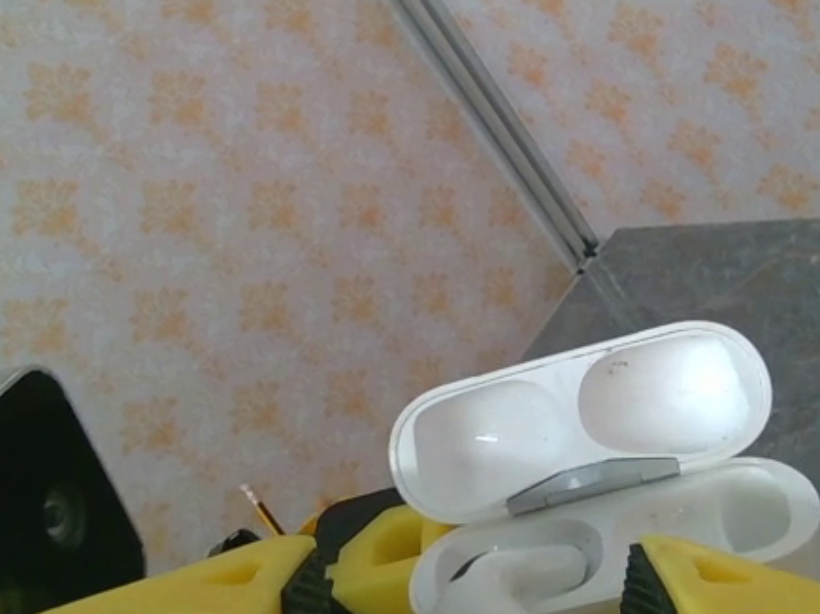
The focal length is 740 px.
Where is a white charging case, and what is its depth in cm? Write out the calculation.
Position in the image: (594, 449)
Opposite edges: (571, 350), (621, 580)
Apparent size = √((621 - 571)² + (580 - 350)²) = 235 px
Actual size ≈ 3.4 cm
Distance = focal length × actual size / apparent size = 740 × 3.4 / 235 = 10.7 cm
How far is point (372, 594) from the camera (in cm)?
12.1
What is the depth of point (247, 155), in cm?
68.0
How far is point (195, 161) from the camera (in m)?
0.65
